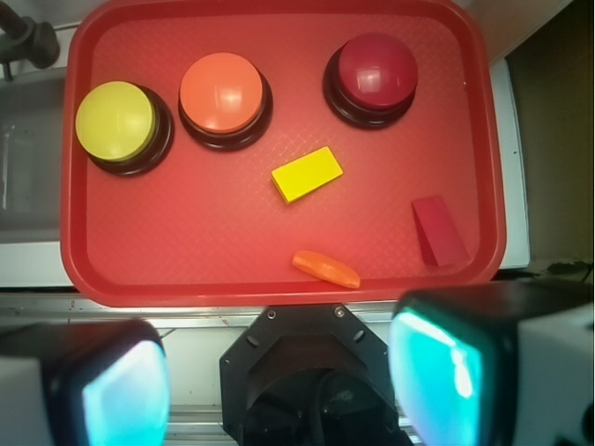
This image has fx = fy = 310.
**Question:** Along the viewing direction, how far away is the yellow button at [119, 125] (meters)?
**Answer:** It's about 0.254 m away.

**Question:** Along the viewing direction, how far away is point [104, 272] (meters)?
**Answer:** It's about 0.281 m away.

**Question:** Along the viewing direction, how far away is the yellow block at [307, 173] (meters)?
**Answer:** It's about 0.272 m away.

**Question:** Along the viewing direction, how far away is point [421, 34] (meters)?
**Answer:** It's about 0.300 m away.

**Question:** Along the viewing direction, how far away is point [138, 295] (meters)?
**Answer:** It's about 0.271 m away.

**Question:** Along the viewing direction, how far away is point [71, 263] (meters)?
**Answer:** It's about 0.266 m away.

